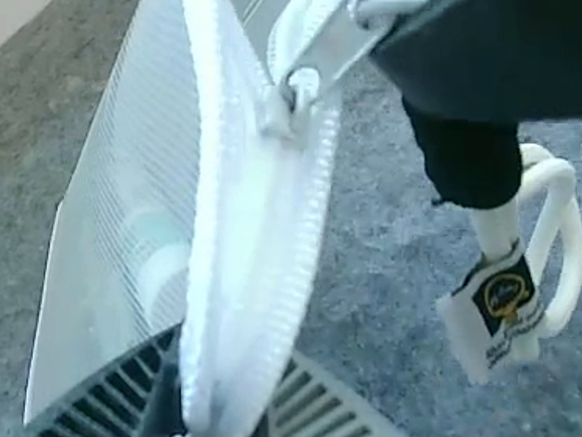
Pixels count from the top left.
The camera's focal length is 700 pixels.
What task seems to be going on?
Zipping or unzipping a pouch

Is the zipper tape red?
No, the zipper tape is white.

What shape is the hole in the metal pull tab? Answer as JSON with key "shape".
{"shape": "round"}

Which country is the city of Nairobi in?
Nairobi is in Kenya.

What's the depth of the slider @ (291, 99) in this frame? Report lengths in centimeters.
approx. 11.2 cm

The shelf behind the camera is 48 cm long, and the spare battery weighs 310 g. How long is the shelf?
The shelf is 48 cm long.

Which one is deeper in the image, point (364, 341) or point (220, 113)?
point (364, 341)

